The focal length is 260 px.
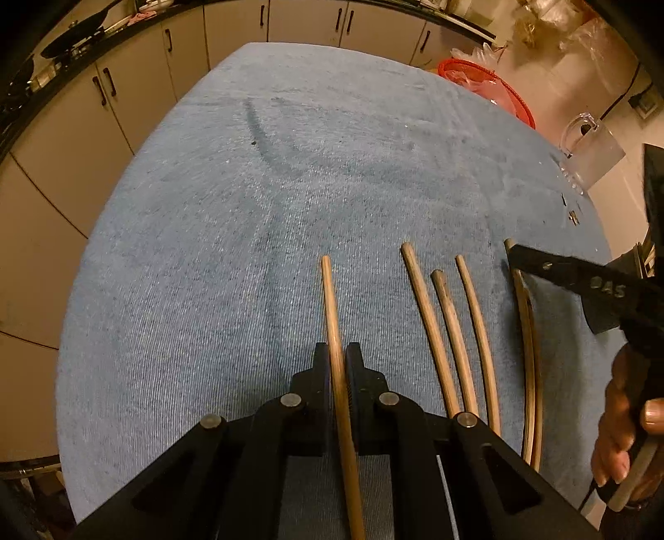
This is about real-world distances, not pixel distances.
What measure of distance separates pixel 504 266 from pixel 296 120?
209 mm

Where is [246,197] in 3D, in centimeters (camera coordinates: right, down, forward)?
(-5.4, -5.6, 14.9)

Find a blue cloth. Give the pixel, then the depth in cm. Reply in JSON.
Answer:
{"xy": [233, 232], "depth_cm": 14.0}

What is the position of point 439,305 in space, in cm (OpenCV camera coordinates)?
(6.6, 1.2, 14.6)

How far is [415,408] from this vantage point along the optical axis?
7.2cm

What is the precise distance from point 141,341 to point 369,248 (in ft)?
0.474

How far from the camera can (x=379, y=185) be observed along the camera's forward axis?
17.0 cm

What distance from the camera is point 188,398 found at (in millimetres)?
106

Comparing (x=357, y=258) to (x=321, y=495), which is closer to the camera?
(x=321, y=495)

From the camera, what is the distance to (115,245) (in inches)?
4.86

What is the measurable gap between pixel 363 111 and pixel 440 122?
0.097 metres

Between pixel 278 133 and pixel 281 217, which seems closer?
pixel 281 217

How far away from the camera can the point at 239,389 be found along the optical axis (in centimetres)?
11.3

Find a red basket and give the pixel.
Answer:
(490,83)

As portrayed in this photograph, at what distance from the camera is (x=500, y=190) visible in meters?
0.202

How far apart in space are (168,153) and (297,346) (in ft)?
0.591

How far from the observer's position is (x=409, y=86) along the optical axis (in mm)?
249

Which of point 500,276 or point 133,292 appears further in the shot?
point 500,276

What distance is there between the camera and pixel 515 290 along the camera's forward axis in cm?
16.3
